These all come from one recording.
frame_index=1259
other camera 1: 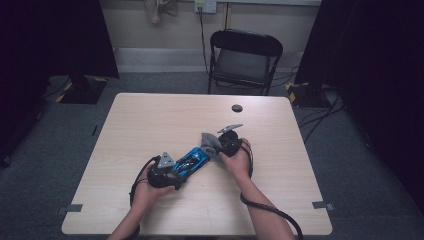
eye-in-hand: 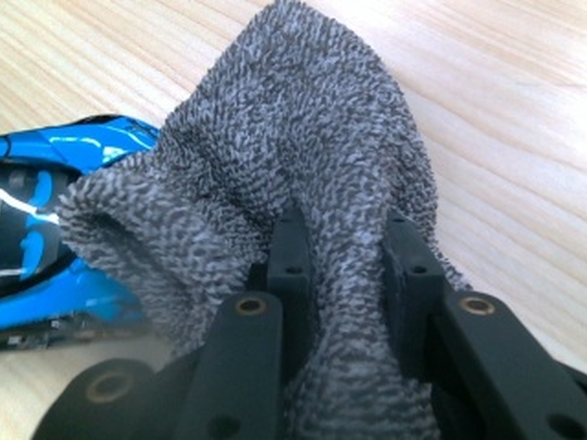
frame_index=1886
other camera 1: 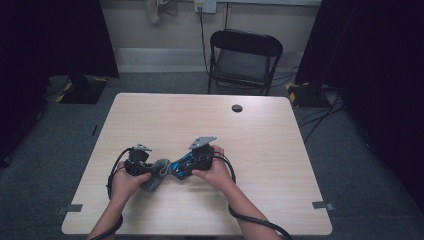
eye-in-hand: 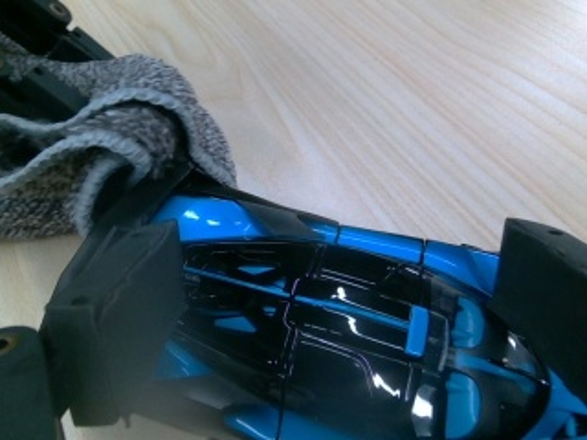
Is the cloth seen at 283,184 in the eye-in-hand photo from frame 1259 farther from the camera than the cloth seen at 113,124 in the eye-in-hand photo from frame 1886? Nope
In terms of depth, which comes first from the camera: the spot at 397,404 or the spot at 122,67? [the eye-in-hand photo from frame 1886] spot at 397,404
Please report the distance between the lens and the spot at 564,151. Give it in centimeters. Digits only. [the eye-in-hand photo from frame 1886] 15.4
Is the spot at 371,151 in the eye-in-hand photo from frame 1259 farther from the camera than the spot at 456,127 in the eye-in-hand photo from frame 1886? Nope
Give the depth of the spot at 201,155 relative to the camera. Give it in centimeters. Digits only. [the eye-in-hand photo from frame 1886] 12.2
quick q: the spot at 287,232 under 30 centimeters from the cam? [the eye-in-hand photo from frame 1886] Yep
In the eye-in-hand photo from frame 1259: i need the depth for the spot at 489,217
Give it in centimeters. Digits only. 13.0
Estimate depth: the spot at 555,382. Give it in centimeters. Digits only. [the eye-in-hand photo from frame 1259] 4.9
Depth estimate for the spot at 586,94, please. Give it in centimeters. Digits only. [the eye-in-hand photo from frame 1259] 14.6
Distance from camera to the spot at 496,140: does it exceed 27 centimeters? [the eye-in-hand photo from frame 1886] Nope
